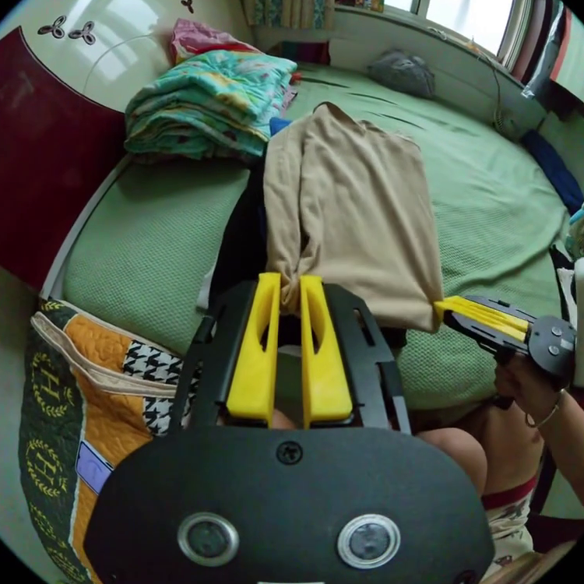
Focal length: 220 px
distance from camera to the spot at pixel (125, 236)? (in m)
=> I'd say 0.363 m.
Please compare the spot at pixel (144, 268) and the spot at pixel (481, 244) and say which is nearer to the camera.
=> The spot at pixel (144, 268), by the look of it.
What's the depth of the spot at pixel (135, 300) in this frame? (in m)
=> The camera is 0.320 m from the spot at pixel (135, 300).
